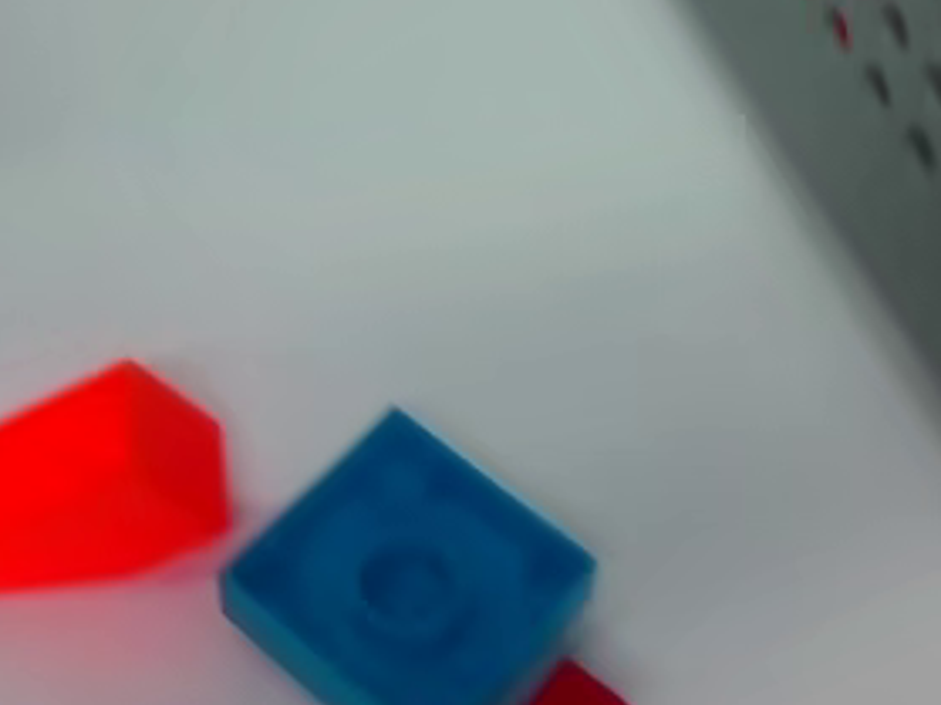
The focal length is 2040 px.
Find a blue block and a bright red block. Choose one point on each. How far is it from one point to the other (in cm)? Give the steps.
Blue block: at (406, 591), depth ~ 23.9 cm
Bright red block: at (99, 484), depth ~ 23.9 cm
Gap across the image ~ 3.8 cm
Depth gap = 23.9 - 23.9 = 0.0 cm
Distance = sqrt(gap across the image**2 + depth gap**2) = sqrt(3.8**2 + 0.0**2) = 3.8 cm
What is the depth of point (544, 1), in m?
0.321
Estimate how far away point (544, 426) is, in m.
0.268
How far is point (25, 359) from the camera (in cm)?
27.4
